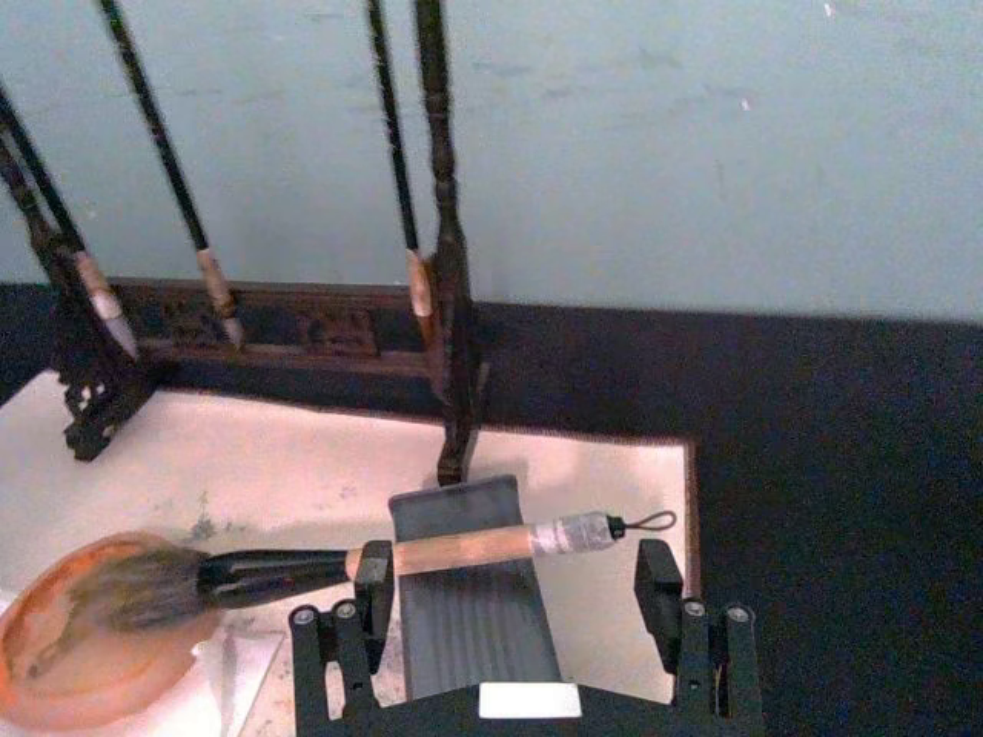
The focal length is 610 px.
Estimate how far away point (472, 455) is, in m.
0.37
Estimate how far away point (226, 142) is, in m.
0.48
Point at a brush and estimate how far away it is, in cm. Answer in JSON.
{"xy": [162, 587], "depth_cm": 27.0}
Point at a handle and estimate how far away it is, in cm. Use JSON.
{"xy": [248, 576], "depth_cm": 26.8}
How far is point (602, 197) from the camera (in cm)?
44.1
